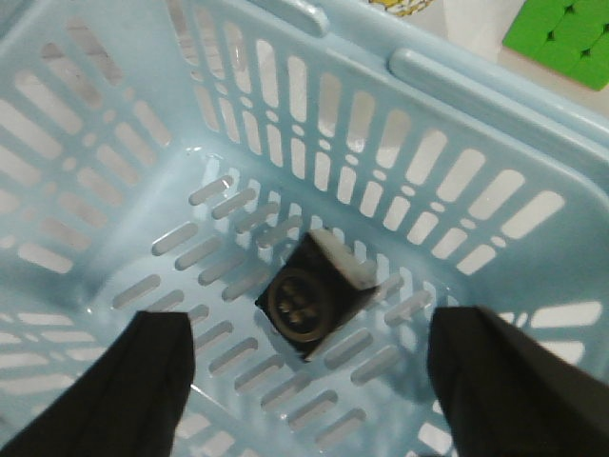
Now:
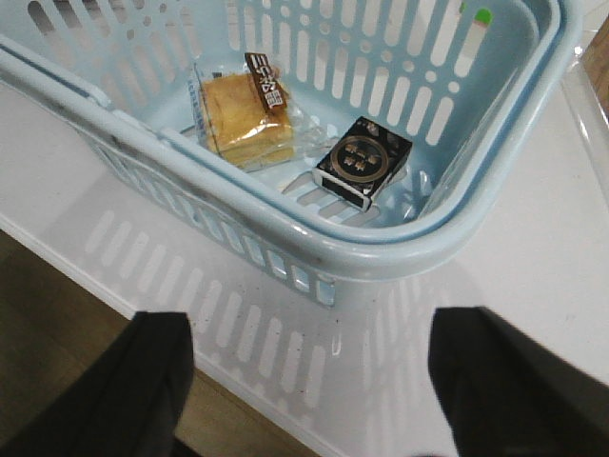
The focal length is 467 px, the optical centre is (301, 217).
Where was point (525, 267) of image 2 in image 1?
hidden
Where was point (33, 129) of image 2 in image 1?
out of view
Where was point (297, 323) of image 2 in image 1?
out of view
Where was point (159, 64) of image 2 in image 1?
[116, 176]
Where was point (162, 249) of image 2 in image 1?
hidden
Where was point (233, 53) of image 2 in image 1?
[212, 134]
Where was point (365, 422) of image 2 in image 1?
out of view
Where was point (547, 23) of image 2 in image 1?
out of view
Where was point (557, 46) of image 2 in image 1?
out of view
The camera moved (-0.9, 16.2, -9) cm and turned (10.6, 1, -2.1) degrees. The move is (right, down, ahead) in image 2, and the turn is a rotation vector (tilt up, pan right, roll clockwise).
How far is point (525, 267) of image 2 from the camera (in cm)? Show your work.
In image 1: hidden, so can't triangulate
Depth by eye ≈ 37.8 cm
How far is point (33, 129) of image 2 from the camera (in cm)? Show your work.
In image 1: out of view, so can't triangulate
Depth by eye ≈ 43.9 cm
